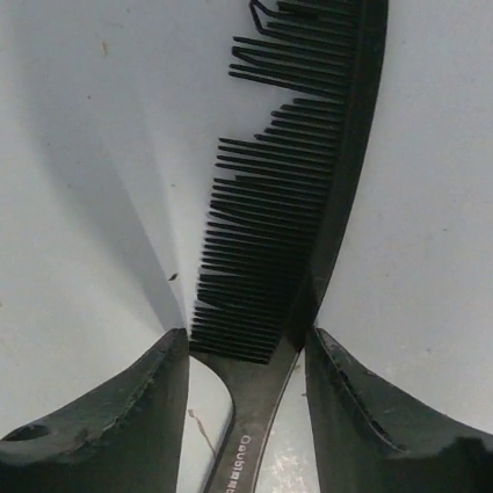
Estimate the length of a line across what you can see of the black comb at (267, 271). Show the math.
Actual size: about 3.5 cm
Edge pixels: (202, 262), (327, 280)
Size in the image = sqrt((327 - 202)^2 + (280 - 262)^2) = 126 px
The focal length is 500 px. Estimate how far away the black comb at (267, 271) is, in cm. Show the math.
Depth = focal length * actual size / size in the image = 500 * 3.5 / 126 = 13.9 cm
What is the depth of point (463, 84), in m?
0.12
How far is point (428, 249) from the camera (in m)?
0.14
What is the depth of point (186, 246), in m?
0.14
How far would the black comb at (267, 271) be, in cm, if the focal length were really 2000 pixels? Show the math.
Depth = focal length * actual size / size in the image = 2000 * 3.5 / 126 = 55.6 cm
